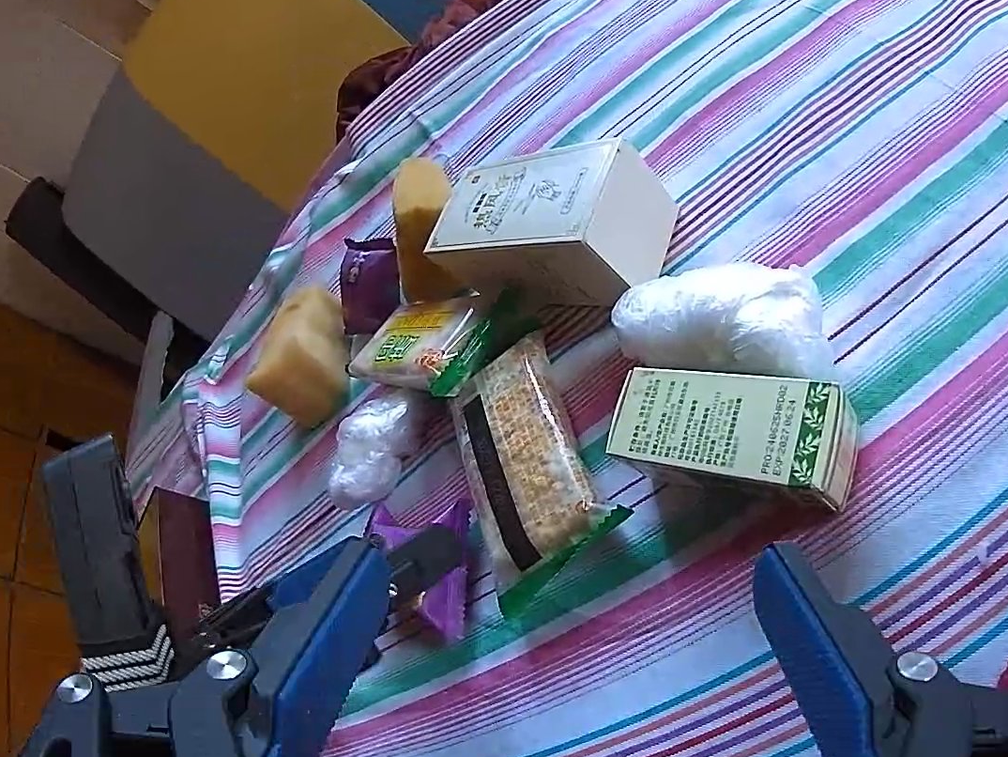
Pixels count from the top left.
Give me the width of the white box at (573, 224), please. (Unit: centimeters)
6.6 cm
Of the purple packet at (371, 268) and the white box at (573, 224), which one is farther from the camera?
the purple packet
